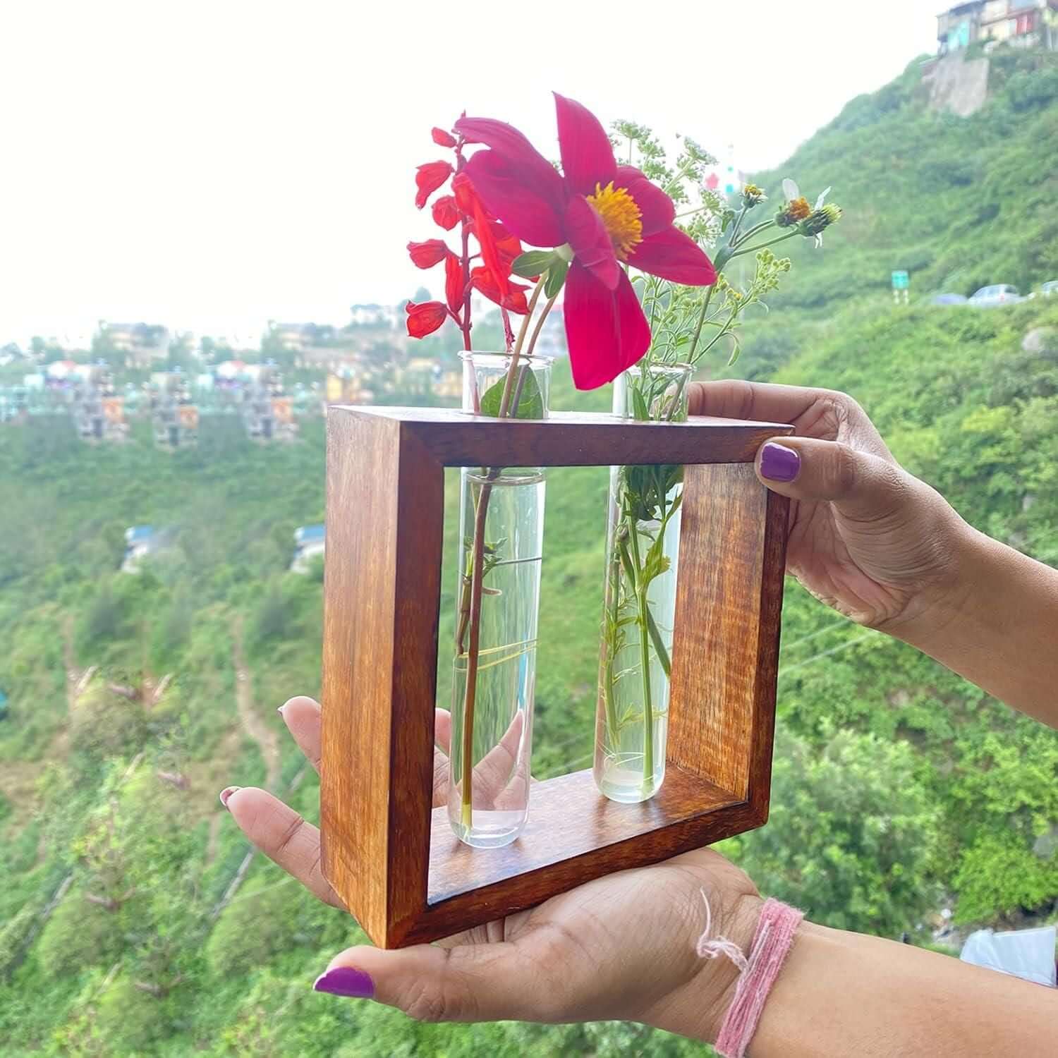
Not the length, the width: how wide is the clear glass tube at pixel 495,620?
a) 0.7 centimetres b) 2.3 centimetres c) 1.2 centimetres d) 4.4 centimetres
b)
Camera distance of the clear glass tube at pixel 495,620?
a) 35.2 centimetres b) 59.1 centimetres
a)
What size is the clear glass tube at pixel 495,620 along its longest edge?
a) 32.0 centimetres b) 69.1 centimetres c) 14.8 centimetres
c)
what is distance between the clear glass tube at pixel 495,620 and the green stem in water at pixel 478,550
2.4 centimetres.
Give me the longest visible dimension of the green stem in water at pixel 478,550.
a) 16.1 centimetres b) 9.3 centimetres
a)
